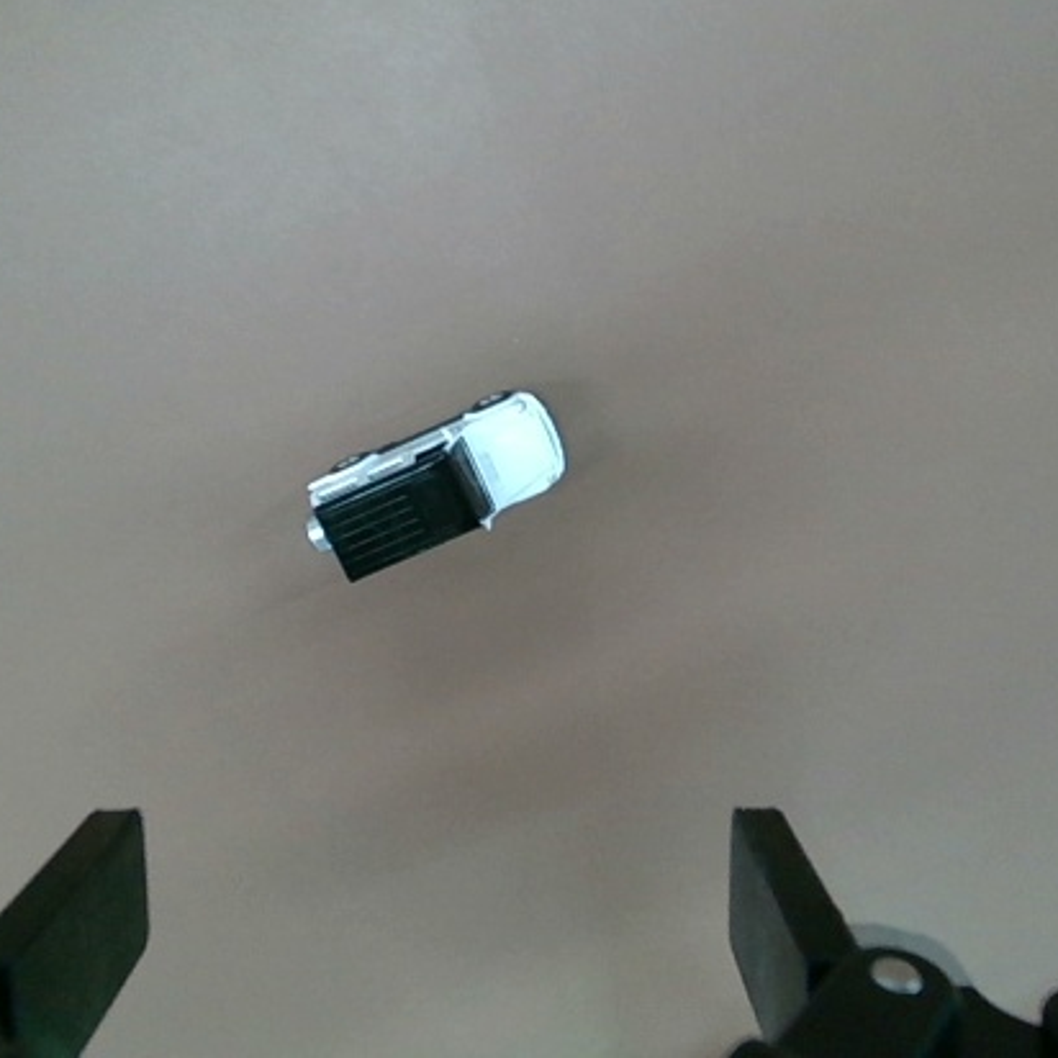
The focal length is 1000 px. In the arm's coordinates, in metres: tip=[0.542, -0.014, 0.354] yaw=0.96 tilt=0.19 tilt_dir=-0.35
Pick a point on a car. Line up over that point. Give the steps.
Car: at (389, 504)
Where the gripper would land: (447, 385)
Offset right in the picture ≈ -0.029 m
Offset up in the picture ≈ -0.044 m
Picture right, in the arm's axes = (cos(yaw), sin(yaw)) = (cos(0.96), sin(0.96)) = (0.574, 0.819)
Picture up, in the arm's axes = (-sin(yaw), cos(yaw)) = (-0.819, 0.574)
Move = offset right × picture right + offset up × picture up = -0.029 × (0.574, 0.819) + (-0.044) × (-0.819, 0.574) = (0.019, -0.049) m
New position = tip + move = (0.542, -0.014) + (0.019, -0.049) = (0.561, -0.063) m
Length of the move = √(0.019² + (-0.049)²) = 0.053 m
Already lined up (within 0.02 m)? 0.053 ≥ 0.02, so no
